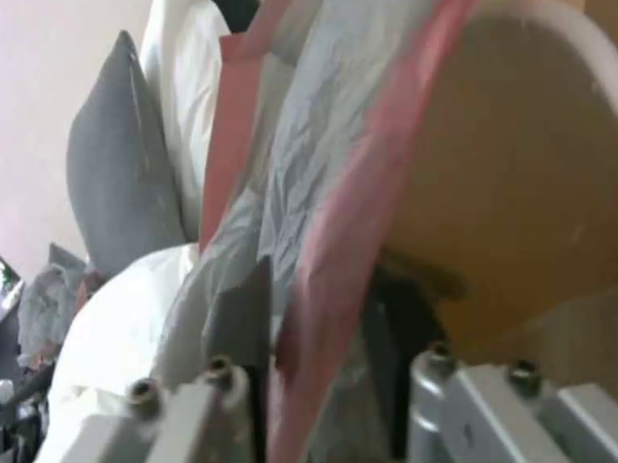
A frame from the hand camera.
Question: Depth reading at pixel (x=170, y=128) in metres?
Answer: 0.75 m

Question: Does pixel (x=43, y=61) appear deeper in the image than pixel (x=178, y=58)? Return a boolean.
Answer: True

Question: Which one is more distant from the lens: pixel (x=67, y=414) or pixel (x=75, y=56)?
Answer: Pixel (x=75, y=56)

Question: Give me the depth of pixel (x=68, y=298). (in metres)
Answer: 0.66 m

